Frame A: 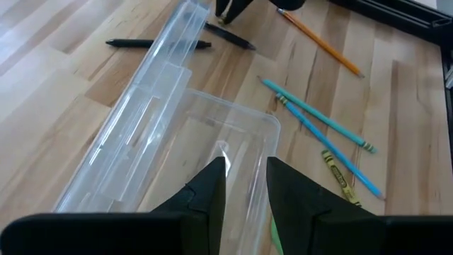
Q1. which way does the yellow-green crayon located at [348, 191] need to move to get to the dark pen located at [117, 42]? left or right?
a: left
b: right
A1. a

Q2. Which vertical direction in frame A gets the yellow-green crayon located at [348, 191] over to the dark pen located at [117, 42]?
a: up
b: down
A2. a

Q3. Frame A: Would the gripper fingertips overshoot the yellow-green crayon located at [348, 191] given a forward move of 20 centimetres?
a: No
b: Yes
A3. b

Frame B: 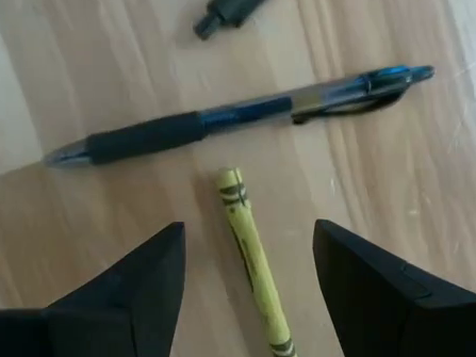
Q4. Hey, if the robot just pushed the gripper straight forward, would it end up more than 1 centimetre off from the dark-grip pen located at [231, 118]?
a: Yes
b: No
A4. a

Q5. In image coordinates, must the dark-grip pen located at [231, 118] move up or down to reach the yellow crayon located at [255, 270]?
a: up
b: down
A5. b

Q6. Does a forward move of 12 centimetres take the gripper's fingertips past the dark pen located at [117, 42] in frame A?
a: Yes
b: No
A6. b

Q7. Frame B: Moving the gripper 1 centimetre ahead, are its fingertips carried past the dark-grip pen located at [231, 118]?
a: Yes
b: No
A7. b

